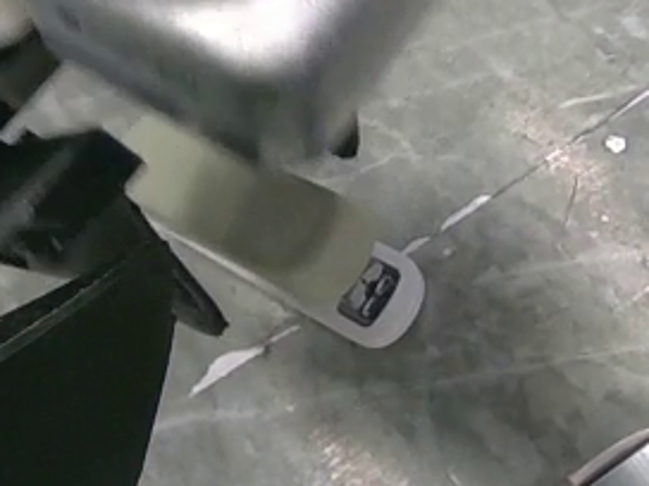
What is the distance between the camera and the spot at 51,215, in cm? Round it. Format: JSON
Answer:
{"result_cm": 15}
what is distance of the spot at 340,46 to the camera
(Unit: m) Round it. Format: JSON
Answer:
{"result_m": 0.10}
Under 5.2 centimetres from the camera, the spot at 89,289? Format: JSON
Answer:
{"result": false}
